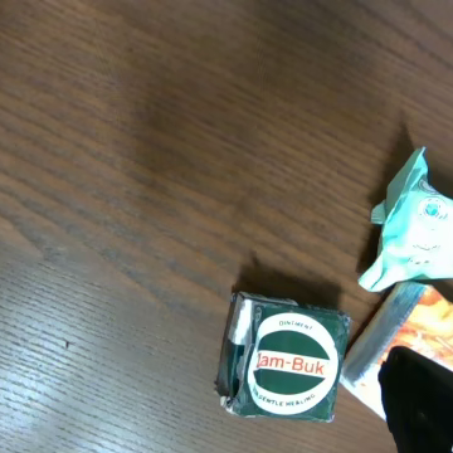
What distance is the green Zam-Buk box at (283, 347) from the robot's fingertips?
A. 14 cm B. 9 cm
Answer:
A. 14 cm
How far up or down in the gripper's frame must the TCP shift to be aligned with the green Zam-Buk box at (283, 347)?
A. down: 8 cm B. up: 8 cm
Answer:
A. down: 8 cm
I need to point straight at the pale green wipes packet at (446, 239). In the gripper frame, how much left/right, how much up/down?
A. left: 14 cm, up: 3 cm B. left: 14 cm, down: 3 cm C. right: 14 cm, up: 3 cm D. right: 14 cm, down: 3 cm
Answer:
D. right: 14 cm, down: 3 cm
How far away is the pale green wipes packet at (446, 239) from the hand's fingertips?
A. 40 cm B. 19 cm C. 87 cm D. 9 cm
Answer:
B. 19 cm
